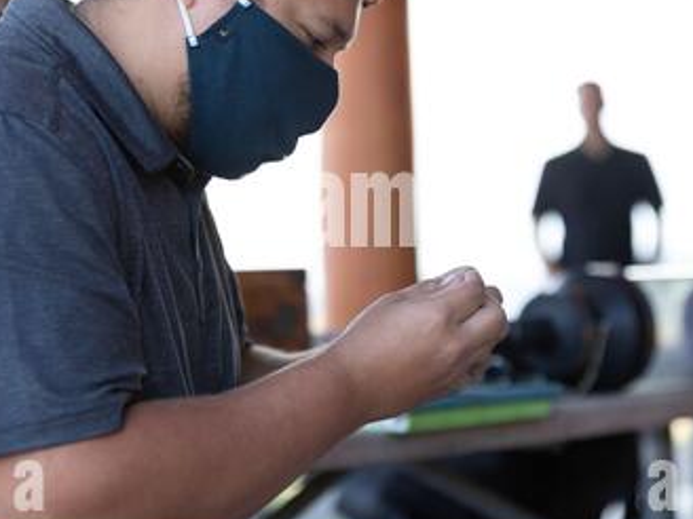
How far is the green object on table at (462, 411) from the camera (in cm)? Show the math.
Edges: (368, 424), (556, 401)
Physical size ≈ 26.6 cm
Size in the image = √((556 - 368)² + (424 - 401)²) = 189 px
Focal length ≈ 1090 px
Distance = focal length · physical size / size in the image = 1090 · 26.6 / 189 = 153.4 cm
